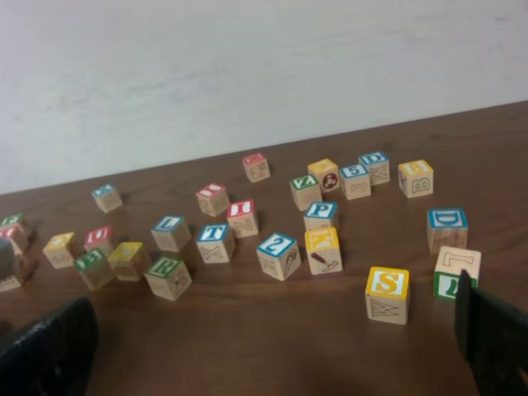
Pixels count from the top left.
Put a dot at the midpoint of the red-faced cube at <242, 218> and the block at <388, 279>: is the block at <388, 279> to the dot's left or right? Answer: right
Would the block at <388, 279> have a bigger row number than the red-faced cube at <242, 218> in an image array where row 0 is the top? Answer: yes
To guide a person at the camera from the green-and-white cube at <168, 276> to the block at <388, 279>, do I say go right or left? Answer: right
